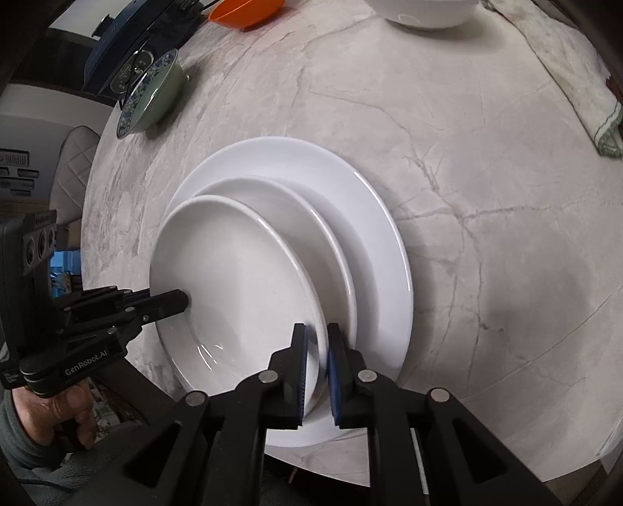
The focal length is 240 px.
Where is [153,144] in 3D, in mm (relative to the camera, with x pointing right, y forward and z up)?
(-223, 245, 175)

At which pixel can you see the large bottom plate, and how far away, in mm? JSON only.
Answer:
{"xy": [373, 217], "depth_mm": 112}

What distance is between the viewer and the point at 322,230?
117 millimetres

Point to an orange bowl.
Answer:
[245,12]

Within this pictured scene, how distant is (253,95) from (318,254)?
0.171 metres

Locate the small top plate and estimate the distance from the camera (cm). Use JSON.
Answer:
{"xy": [233, 280], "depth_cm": 15.3}

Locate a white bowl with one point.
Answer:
(428, 12)

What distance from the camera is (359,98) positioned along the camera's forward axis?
0.445ft

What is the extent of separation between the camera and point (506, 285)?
10.4cm

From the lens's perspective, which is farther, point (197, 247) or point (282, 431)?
point (197, 247)

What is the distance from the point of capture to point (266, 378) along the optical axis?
77mm

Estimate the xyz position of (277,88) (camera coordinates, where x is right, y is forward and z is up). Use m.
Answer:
(-0.031, 0.163, 0.158)

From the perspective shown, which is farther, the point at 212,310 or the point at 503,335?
the point at 212,310

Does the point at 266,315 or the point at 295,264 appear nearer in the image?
the point at 295,264

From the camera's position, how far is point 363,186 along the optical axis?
112mm

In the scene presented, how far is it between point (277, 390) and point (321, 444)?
12.3 cm

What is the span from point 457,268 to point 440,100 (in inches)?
4.45

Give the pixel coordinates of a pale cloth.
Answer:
(584, 97)

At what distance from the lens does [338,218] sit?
121 millimetres

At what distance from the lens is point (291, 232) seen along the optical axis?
0.428 feet

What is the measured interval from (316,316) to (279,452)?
160mm

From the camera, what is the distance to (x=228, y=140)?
182 mm
